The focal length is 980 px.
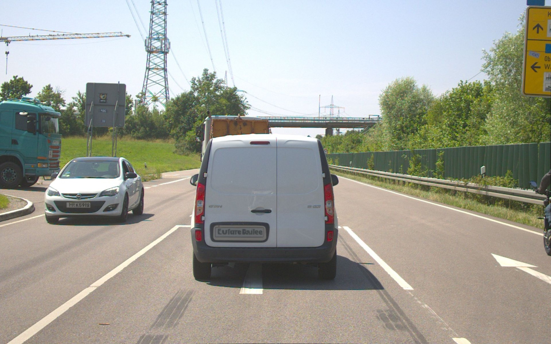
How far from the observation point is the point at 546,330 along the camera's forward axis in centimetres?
884

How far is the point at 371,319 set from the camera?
9.21 meters

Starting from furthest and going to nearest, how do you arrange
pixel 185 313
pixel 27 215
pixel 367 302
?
pixel 27 215
pixel 367 302
pixel 185 313

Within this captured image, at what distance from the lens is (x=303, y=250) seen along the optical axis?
37.2 ft

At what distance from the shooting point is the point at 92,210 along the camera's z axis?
73.2 ft

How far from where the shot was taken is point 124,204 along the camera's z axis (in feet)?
73.8

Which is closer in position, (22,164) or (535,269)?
(535,269)

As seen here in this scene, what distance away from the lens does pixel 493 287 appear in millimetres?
11541

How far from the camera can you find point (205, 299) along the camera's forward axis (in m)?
10.4

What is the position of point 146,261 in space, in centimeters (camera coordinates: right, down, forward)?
(-184, 133, 1421)

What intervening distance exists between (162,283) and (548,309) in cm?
444

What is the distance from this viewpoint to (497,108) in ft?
149

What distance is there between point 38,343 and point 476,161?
90.1ft

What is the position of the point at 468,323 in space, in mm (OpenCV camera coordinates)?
(1786, 1418, 9029)

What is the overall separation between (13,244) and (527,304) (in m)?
9.56

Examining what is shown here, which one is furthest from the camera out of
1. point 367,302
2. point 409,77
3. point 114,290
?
point 409,77

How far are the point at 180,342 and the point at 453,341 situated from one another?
224 cm

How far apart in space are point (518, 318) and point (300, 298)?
2.35 meters

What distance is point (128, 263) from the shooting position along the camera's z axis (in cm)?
1362

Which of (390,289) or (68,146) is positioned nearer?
(390,289)

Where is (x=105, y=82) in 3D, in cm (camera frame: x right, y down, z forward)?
(-979, -498, 5727)

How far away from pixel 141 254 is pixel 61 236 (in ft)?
11.6
